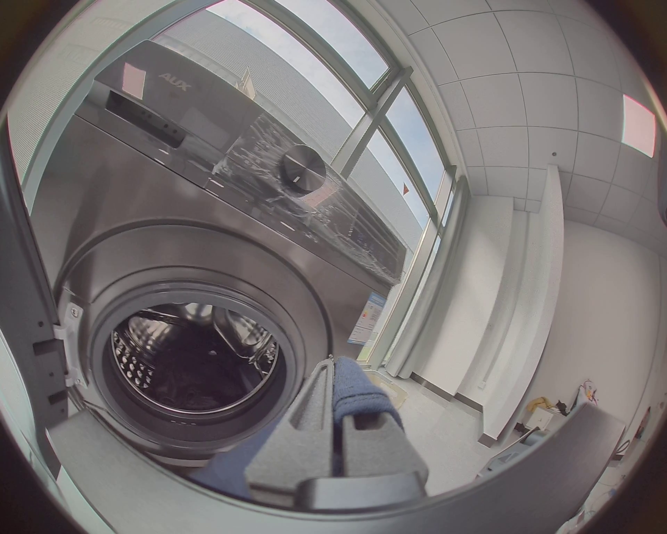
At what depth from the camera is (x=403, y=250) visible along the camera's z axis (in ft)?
1.250

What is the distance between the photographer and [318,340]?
0.952 feet

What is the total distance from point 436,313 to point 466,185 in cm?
189.0

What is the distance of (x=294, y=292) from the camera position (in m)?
0.243

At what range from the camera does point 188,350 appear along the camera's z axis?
1.245ft

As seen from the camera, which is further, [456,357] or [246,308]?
[456,357]

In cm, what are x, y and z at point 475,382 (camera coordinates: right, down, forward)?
(175.2, 143.5, 159.9)

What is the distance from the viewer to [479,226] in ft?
6.739

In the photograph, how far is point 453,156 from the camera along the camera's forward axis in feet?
6.077

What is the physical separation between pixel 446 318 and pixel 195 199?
2.522 meters

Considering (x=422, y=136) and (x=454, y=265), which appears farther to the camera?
(x=454, y=265)

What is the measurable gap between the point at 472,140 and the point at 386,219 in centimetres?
154.1

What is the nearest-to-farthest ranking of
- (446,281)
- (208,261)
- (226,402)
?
(208,261)
(226,402)
(446,281)

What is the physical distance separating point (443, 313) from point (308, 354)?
2305 mm

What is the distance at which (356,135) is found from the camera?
1.047 meters

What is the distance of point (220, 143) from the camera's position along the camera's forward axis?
0.137 m

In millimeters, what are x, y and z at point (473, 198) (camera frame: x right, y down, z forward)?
(2124, -1024, 2207)

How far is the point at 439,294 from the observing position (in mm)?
2010

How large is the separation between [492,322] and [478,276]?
61.1cm

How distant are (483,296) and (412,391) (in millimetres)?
1406

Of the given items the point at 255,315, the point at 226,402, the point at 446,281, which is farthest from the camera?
the point at 446,281

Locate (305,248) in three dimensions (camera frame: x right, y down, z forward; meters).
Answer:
(-0.036, -0.023, 0.230)

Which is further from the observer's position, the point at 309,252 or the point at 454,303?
the point at 454,303
